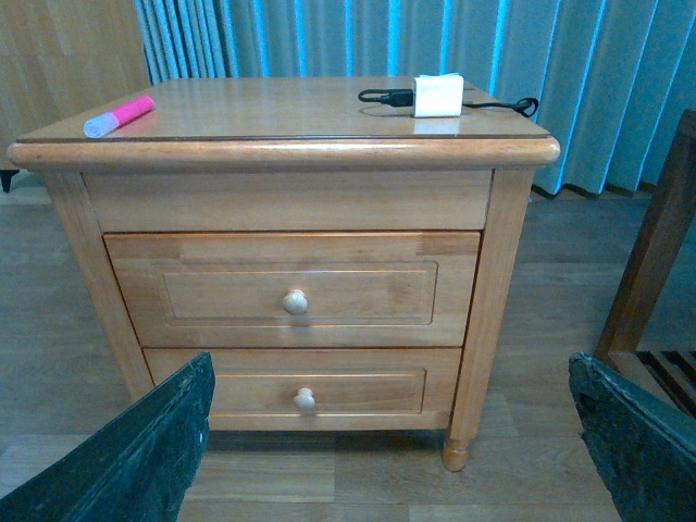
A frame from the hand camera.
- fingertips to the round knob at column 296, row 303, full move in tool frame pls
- 6 cm left, 18 cm down and 29 cm forward
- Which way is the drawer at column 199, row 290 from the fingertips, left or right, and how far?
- 17 cm left
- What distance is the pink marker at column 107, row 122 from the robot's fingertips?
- 39 cm
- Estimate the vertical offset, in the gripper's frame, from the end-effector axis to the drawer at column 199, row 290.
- 18 cm down
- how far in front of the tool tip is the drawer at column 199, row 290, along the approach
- 30 cm
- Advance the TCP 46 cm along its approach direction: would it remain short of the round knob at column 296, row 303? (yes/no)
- no
